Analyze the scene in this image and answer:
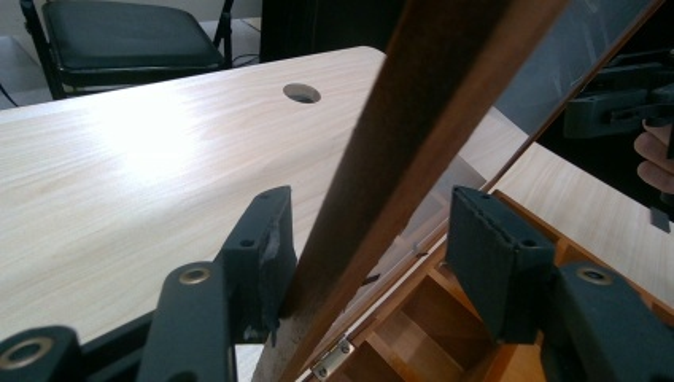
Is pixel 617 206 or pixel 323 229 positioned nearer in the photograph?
pixel 323 229

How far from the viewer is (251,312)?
0.246 feet

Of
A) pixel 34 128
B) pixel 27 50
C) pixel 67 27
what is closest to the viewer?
pixel 34 128

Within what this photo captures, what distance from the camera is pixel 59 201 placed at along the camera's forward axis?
0.252 metres

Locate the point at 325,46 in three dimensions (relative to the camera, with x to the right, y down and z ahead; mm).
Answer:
(-38, -449, 1073)

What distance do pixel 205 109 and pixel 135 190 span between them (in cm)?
13.6

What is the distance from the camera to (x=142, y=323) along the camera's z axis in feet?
0.211

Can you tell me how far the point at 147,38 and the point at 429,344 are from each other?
1.022 metres

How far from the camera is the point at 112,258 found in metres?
0.230

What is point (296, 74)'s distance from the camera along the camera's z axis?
485 millimetres

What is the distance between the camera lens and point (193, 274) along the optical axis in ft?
0.218

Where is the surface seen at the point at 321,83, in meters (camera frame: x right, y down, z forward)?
(-0.022, -0.151, 0.483)

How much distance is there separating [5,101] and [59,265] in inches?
51.58

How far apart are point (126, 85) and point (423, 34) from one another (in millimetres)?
1009

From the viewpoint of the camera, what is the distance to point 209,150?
1.079 feet

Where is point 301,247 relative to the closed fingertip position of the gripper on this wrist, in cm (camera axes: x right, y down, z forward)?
(-3.8, 3.7, 16.0)

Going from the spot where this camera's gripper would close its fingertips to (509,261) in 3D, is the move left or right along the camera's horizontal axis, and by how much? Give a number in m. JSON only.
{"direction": "right", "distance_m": 0.022}

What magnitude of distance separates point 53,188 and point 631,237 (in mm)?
575

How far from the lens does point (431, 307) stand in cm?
23.2

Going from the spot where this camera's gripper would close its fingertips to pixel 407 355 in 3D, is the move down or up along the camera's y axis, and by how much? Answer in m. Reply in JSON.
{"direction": "down", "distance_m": 0.103}

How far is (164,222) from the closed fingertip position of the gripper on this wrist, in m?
0.204

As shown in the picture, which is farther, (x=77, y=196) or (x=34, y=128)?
(x=34, y=128)

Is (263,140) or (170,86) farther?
(170,86)

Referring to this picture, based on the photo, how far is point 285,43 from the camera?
1141 millimetres

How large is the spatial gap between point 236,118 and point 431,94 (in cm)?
36.4

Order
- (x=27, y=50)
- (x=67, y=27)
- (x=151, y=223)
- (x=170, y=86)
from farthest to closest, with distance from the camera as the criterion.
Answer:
(x=27, y=50), (x=67, y=27), (x=170, y=86), (x=151, y=223)

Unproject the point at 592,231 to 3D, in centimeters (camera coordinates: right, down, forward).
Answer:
(28.7, 4.5, 38.6)
